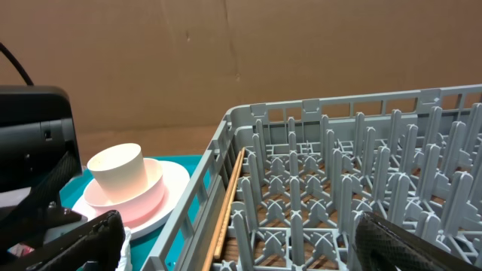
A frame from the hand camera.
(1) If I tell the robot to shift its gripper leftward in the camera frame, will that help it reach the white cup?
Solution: yes
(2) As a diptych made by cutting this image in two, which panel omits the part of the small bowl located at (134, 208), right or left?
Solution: right
